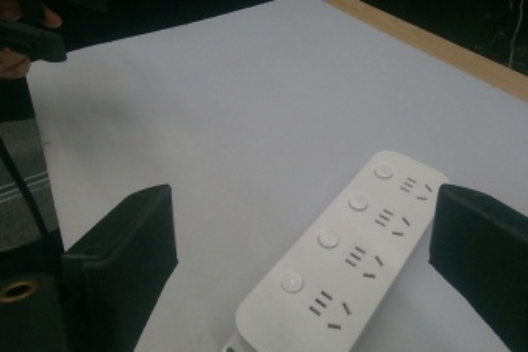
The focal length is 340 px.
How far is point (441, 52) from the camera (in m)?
0.514
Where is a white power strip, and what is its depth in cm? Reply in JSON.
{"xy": [305, 310], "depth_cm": 20.9}
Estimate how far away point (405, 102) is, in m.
0.412
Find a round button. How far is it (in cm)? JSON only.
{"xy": [291, 280], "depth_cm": 22.1}
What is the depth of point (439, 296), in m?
0.246
